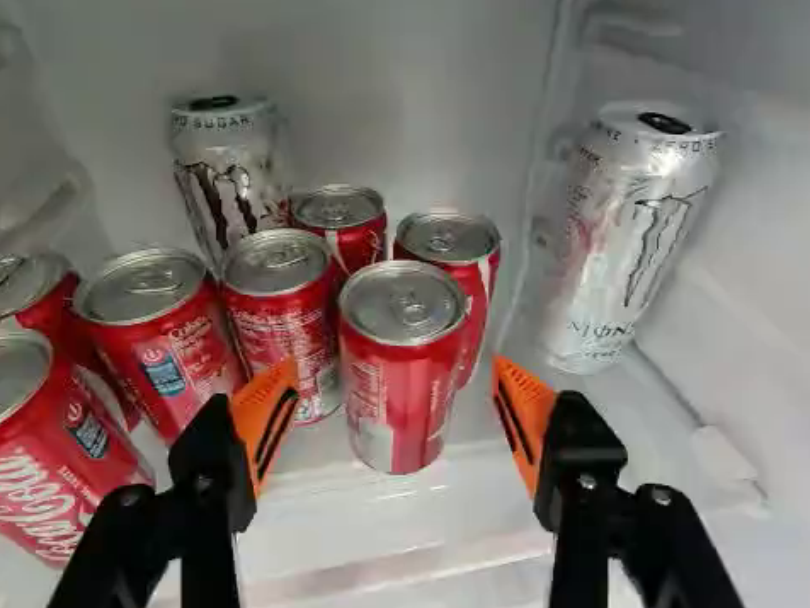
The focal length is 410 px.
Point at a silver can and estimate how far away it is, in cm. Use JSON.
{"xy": [227, 177], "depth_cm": 21.7}
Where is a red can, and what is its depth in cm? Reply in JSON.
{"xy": [402, 373], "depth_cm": 16.3}
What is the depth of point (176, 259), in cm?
19.9
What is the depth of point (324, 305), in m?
0.20
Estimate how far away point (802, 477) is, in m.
0.19
